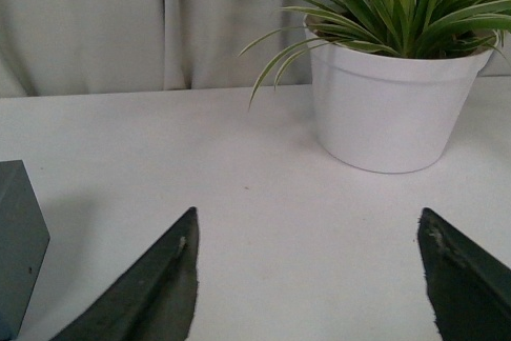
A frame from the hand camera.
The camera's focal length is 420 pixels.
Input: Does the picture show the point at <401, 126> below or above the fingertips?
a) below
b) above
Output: b)
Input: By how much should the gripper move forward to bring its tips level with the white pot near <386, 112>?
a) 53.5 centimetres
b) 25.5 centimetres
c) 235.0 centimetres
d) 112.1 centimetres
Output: b)
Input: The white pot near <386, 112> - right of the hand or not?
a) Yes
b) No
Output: a)
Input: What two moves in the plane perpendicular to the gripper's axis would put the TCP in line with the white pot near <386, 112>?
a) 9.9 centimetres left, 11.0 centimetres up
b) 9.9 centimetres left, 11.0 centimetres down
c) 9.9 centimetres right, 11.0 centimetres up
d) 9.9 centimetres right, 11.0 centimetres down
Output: d)
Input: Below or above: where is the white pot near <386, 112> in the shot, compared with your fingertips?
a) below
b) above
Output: b)
